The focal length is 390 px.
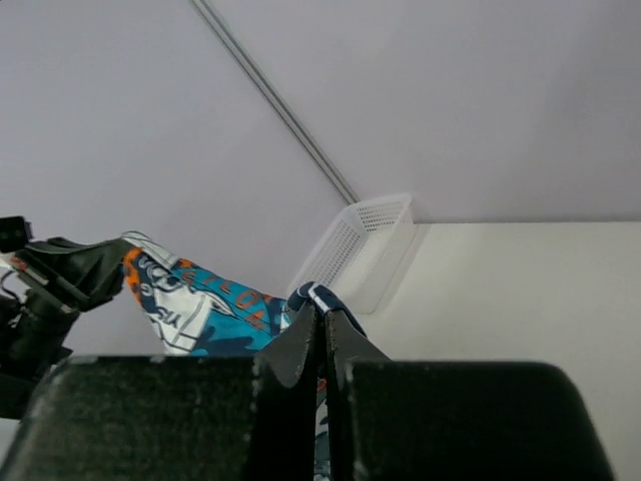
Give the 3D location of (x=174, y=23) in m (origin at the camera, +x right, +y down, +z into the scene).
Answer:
(-0.334, -0.461, 0.825)

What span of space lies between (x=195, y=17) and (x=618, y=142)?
2.751 ft

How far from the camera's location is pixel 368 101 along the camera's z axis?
798 millimetres

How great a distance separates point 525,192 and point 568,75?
0.249m

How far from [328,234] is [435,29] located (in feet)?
1.878

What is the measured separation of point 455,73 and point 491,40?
0.080 metres

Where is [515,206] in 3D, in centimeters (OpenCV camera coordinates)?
(36.6, -7.0, 79.1)

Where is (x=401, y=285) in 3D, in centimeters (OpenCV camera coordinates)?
(16.1, 10.0, 91.9)

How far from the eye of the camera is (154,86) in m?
0.814

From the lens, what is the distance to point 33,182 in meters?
0.709

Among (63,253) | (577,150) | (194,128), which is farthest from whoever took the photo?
(194,128)

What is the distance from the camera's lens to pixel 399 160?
2.907ft

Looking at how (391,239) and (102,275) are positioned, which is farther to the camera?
(391,239)

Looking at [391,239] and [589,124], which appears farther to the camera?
[391,239]

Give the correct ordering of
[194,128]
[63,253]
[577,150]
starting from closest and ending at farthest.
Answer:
1. [63,253]
2. [577,150]
3. [194,128]

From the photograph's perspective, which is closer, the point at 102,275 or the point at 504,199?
the point at 102,275

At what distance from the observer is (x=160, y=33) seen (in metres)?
0.811

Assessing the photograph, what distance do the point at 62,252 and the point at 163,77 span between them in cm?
52.9

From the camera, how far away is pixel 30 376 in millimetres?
466

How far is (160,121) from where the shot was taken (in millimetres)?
825

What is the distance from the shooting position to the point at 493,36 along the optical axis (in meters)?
0.558

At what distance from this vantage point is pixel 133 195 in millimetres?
804

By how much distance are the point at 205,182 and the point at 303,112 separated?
0.287 m
